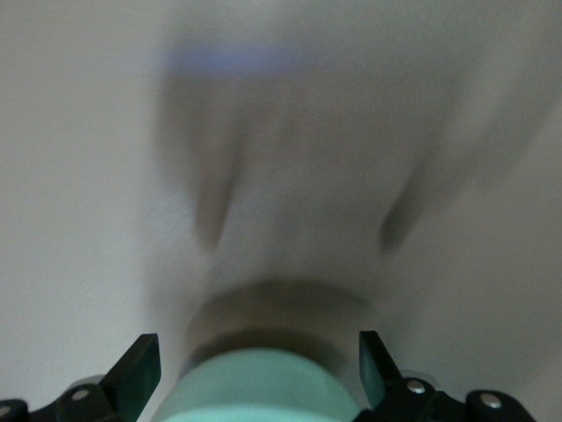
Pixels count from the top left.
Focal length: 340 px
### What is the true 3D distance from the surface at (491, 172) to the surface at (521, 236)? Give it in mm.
about 43 millimeters

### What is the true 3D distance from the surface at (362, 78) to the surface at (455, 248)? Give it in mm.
about 100 millimeters

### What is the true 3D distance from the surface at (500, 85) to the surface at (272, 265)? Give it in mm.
about 131 millimeters

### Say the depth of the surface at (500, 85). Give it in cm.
about 13.5 centimeters

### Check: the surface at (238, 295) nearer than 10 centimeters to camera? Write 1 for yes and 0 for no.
0

